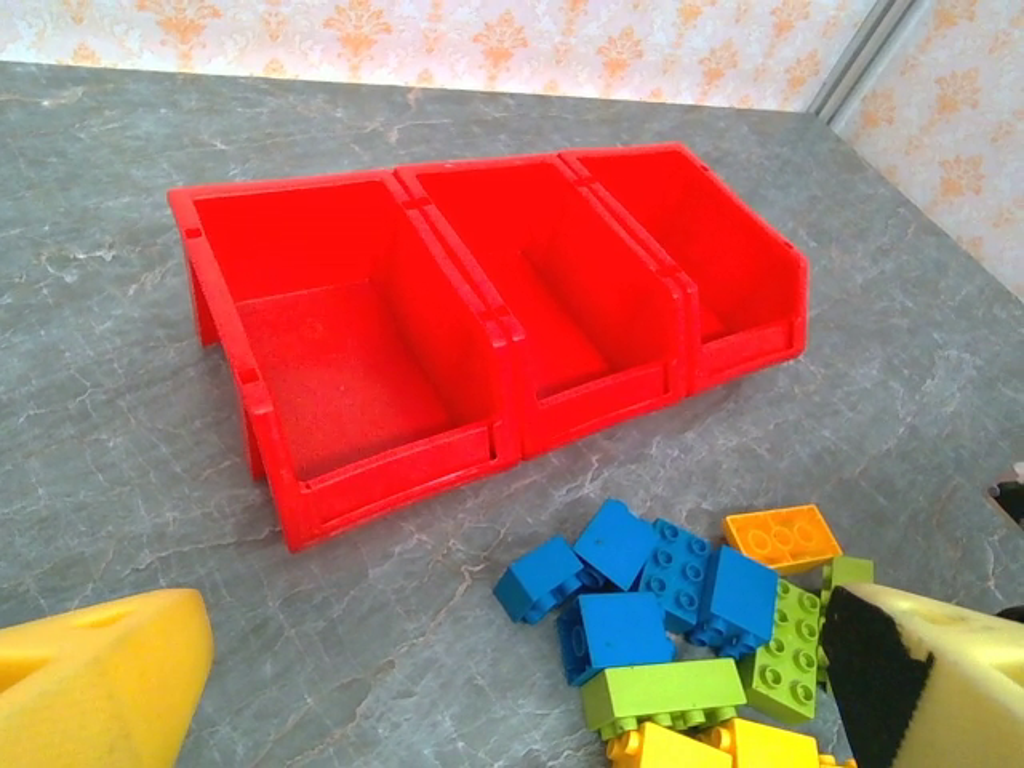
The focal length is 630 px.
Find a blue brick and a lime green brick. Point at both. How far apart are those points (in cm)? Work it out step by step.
Blue brick: at (605, 631), depth ≈ 27.5 cm
Lime green brick: at (680, 695), depth ≈ 26.6 cm
Difference across the image ≈ 3.9 cm
Depth difference = 27.5 - 26.6 = 0.9 cm
Distance = √(difference across the image² + depth difference²) = √(3.9² + 0.9²) = 4.0 cm
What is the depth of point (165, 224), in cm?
39.8
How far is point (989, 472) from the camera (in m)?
0.457
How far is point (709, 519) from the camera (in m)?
0.366
